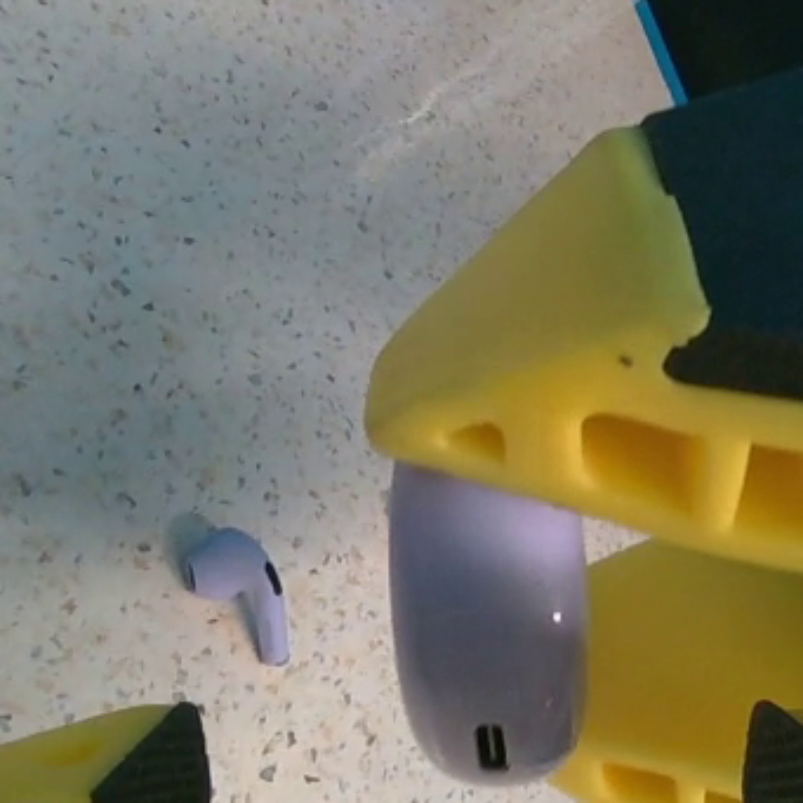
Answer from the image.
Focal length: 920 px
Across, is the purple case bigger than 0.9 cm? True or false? True.
